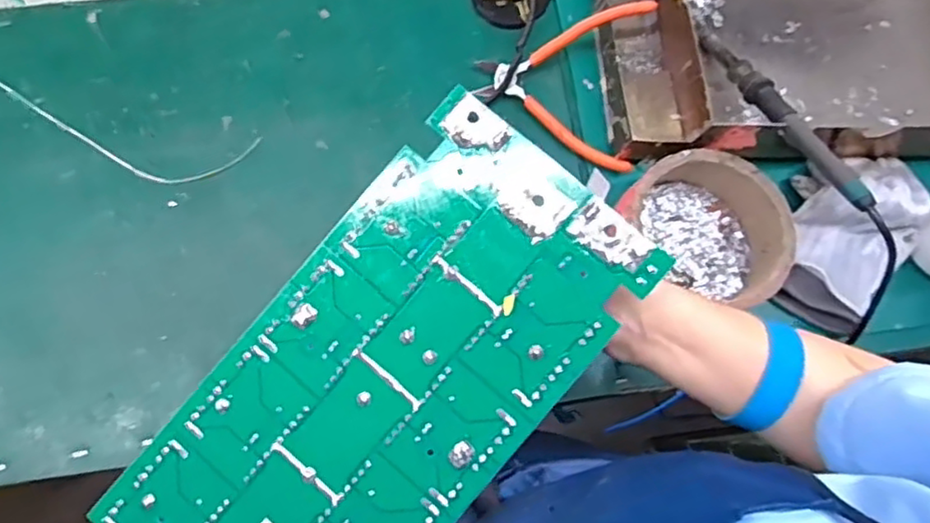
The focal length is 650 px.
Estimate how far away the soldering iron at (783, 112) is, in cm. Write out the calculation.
Edges: (700, 31), (871, 207)
Physical size across the line of sight ~ 18.6 cm
Size in the image = sqrt((871 - 700)**2 + (207 - 31)**2) = 245 px
Distance = focal length * physical size / size in the image = 650 * 18.6 / 245 = 49.3 cm
